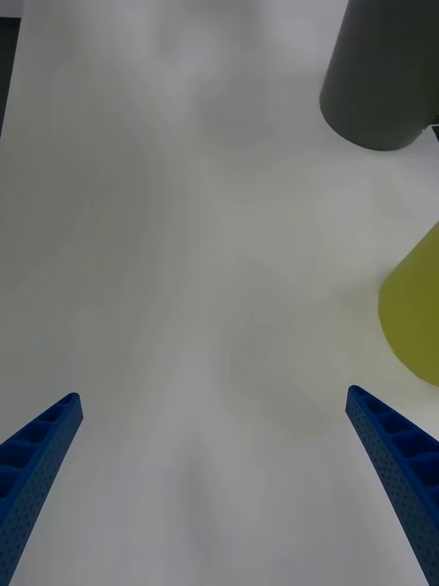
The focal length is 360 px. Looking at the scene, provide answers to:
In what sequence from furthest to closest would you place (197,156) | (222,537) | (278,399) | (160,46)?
1. (160,46)
2. (197,156)
3. (278,399)
4. (222,537)

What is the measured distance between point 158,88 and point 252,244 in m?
0.281

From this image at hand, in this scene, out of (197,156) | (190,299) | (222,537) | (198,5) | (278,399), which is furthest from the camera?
(198,5)

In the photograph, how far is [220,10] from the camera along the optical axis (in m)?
0.603

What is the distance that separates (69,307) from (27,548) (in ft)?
0.665

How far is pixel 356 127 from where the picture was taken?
1.595ft

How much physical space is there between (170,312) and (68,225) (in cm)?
15.3

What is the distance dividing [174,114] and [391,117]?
285mm

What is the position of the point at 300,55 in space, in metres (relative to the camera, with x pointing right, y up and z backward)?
(0.137, 0.390, -0.576)

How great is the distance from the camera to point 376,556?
0.998 ft

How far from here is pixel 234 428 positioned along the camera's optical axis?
33.4 cm

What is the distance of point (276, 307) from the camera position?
390 mm

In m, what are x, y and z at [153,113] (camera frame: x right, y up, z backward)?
(-0.085, 0.249, -0.487)

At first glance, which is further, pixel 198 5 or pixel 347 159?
pixel 198 5

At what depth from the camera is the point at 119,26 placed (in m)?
0.554

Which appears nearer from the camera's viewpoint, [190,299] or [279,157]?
[190,299]

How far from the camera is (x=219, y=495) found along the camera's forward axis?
0.309 metres

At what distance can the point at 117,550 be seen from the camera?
0.283 metres

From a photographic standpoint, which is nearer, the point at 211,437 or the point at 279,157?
the point at 211,437

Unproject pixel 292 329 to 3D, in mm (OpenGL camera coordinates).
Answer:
(81, -35, -382)

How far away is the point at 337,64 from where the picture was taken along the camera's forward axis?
1.518 feet

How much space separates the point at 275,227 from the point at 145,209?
15.5 centimetres

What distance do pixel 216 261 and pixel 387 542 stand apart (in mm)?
309
